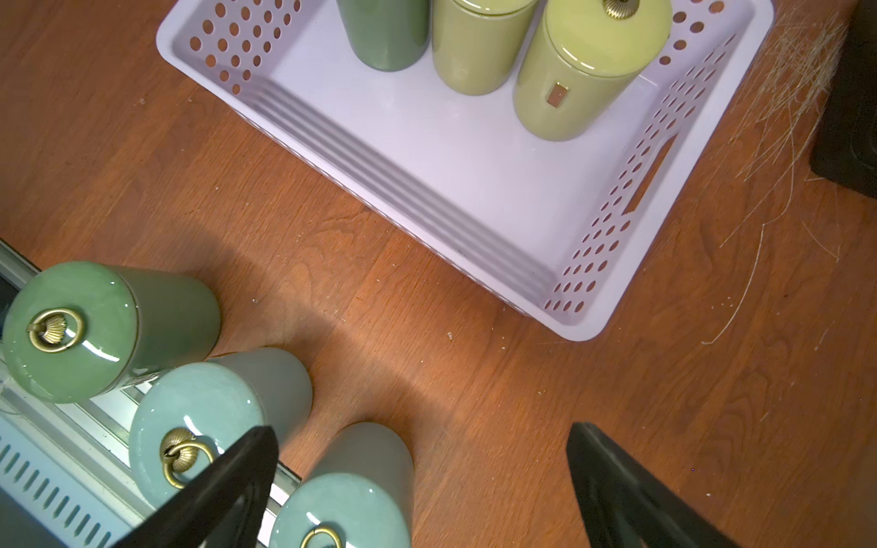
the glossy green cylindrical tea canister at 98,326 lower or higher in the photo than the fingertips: higher
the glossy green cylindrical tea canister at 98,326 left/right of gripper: left
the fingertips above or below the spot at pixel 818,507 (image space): above
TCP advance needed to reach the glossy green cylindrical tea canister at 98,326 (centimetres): 8.0
